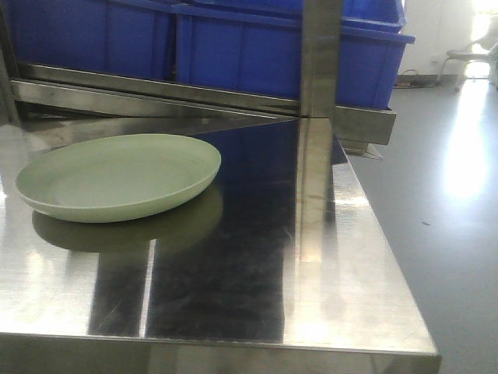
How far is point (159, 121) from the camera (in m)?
0.769
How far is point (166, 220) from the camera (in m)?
0.393
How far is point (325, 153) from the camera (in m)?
0.765
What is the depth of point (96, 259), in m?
0.365
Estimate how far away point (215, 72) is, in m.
0.798
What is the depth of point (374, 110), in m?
0.794
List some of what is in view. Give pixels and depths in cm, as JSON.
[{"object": "stainless steel shelf post", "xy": [320, 20], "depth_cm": 67.2}, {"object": "stainless steel shelf rail", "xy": [49, 107], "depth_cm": 83.5}]
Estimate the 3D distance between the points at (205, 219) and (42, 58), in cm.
67.7
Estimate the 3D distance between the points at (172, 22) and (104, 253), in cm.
64.6
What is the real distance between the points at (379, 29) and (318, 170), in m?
0.298
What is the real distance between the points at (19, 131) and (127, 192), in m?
0.502
